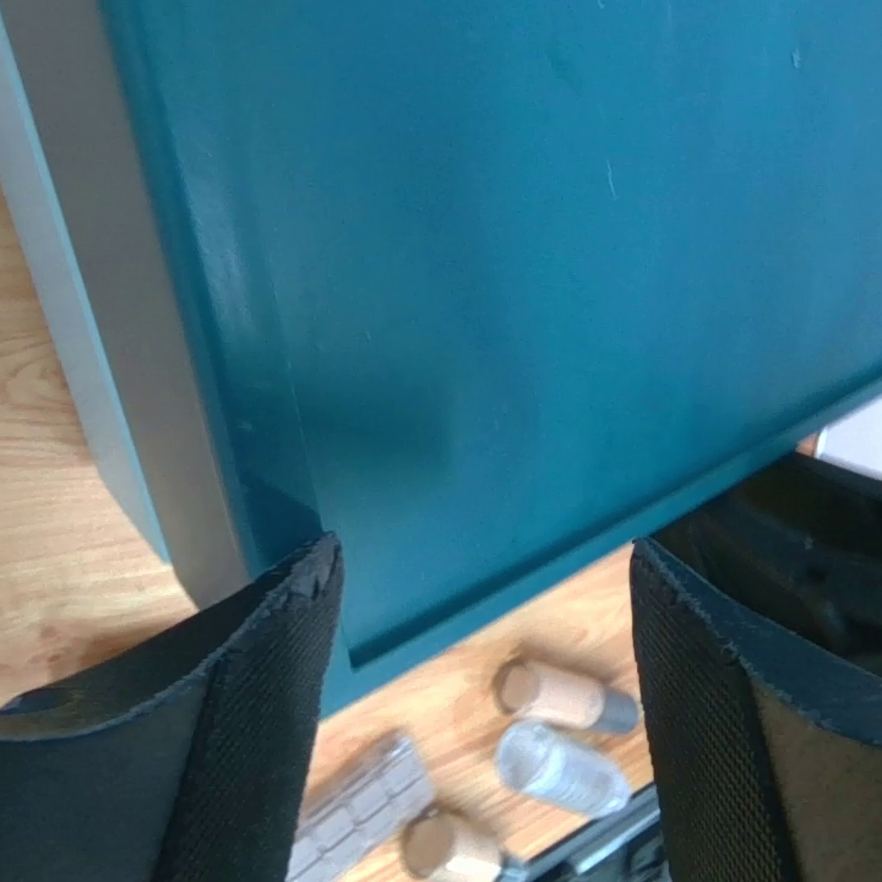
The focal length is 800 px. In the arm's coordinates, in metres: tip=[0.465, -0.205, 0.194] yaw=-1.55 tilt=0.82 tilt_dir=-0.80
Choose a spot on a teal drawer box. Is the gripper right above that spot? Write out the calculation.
Teal drawer box: at (573, 275)
Where the gripper would land: (413, 508)
Error right in the picture ~ 0.043 m
Error up in the picture ~ 0.045 m
Picture right, in the arm's axes = (cos(yaw), sin(yaw)) = (cos(-1.55), sin(-1.55)) = (0.021, -1.000)
Picture up, in the arm's axes = (-sin(yaw), cos(yaw)) = (1.000, 0.021)
Move = error right * picture right + error up * picture up = 0.043 * (0.021, -1.000) + 0.045 * (1.000, 0.021) = (0.046, -0.042) m
Target = tip + move = (0.465, -0.205) + (0.046, -0.042) = (0.511, -0.247) m
Length of the move = sqrt(0.046**2 + (-0.042)**2) = 0.062 m
Lined up (within 0.02 m)? 0.062 >= 0.02, so no
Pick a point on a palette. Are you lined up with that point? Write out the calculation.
Palette: at (360, 810)
Where the gripper would land: (413, 508)
Error right in the picture ~ 0.063 m (measured parallel to the ground, though from here the point appears left of the landing spot)
Error up in the picture ~ -0.243 m
Picture right, in the arm's axes = (cos(yaw), sin(yaw)) = (cos(-1.55), sin(-1.55)) = (0.021, -1.000)
Picture up, in the arm's axes = (-sin(yaw), cos(yaw)) = (1.000, 0.021)
Move = error right * picture right + error up * picture up = 0.063 * (0.021, -1.000) + (-0.243) * (1.000, 0.021) = (-0.242, -0.068) m
Target = tip + move = (0.465, -0.205) + (-0.242, -0.068) = (0.223, -0.273) m
Length of the move = sqrt((-0.242)**2 + (-0.068)**2) = 0.251 m
Lined up (within 0.02 m)? 0.251 >= 0.02, so no
